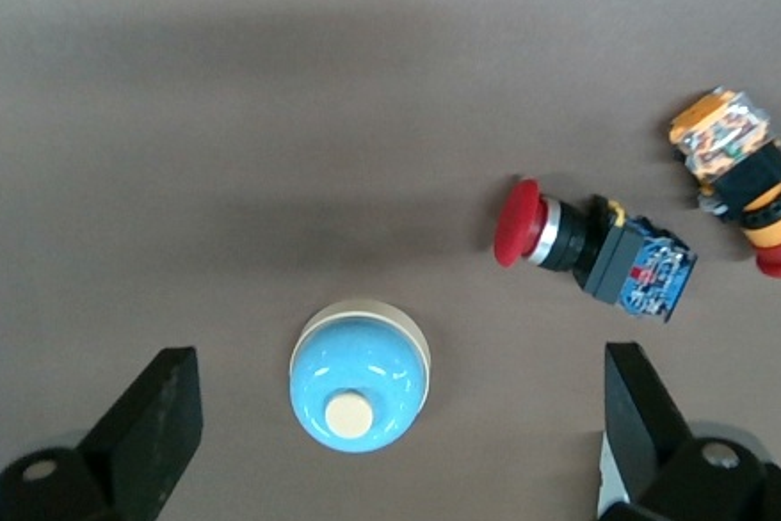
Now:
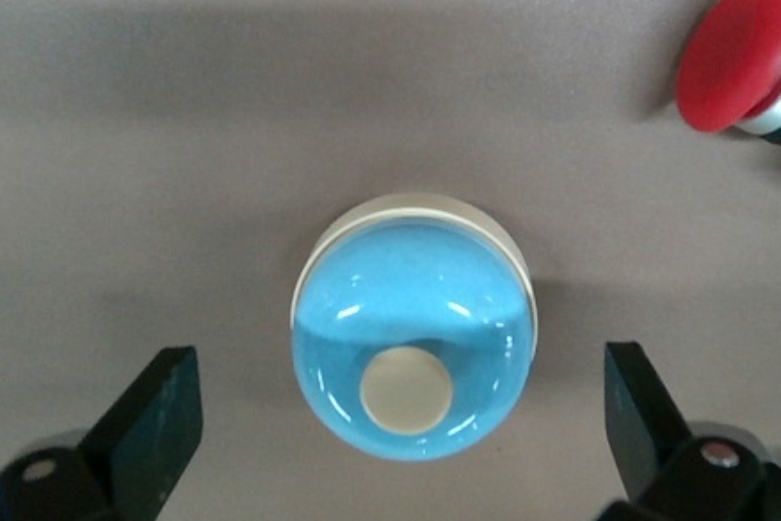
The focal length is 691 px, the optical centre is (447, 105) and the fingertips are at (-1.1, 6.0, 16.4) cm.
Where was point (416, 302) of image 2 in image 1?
[354, 367]
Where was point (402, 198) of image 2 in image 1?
[348, 304]
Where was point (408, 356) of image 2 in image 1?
[349, 397]
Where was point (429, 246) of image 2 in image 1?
[363, 334]
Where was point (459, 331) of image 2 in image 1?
[378, 382]
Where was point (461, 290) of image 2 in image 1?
[380, 358]
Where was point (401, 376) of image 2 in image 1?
[346, 407]
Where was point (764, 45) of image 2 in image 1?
[525, 219]
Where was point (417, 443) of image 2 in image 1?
[354, 443]
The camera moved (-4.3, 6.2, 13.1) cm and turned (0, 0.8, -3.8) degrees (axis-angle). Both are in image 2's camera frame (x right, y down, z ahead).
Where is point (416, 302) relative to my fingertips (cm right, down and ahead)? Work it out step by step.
In image 1: (354, 367)
Lens distortion: small
With the camera's turn undone = (354, 367) rotated by (0, -0.8, 3.8) degrees = (327, 360)
Shift in x = 327 - 416 = -89 px
Pixels from centre = 327 - 447 = -120 px
Depth = (focal length · move right - pixels from centre · move ahead) / shift = (691 · (-4.3) - (-120) · 13.1) / (-89) = (-2971.3 - (-1572)) / (-89) = -1399.3 / (-89) = 15.7 cm
Right of the camera = (x - centre x) · depth / focal length = (416 - 447) · 15.7 / 691 = -0.7 cm
Down from the camera = (y - centre y) · depth / focal length = (302 - 105) · 15.7 / 691 = 4.5 cm
From the fingertips = (right, down, depth) - fingertips = (-0.7, 4.5, 15.7) - (-1.1, 6.0, 16.4) = (0.4, -1.5, -0.7) cm
If I closed now, would that point be between the fingertips? maybe
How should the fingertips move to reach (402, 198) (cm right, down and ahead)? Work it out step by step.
In image 1: (348, 304)
Lens distortion: small
With the camera's turn undone = (348, 304) rotated by (0, -0.8, 3.8) degrees = (325, 297)
Shift in y = 297 - 198 = 99 px
Pixels from centre = 297 - 105 = 192 px
Depth = (focal length · move down - pixels from centre · move ahead) / shift = (691 · 6.2 - 192 · 13.1) / 99 = (4284.2 - 2515.2) / 99 = 1769 / 99 = 17.9 cm
Right of the camera = (x - centre x) · depth / focal length = (402 - 447) · 17.9 / 691 = -1.2 cm
Down from the camera = (y - centre y) · depth / focal length = (198 - 105) · 17.9 / 691 = 2.4 cm
From the fingertips = (right, down, depth) - fingertips = (-1.2, 2.4, 17.9) - (-1.1, 6.0, 16.4) = (-0.1, -3.6, 1.5) cm
If I closed now, would that point be between the fingertips? no
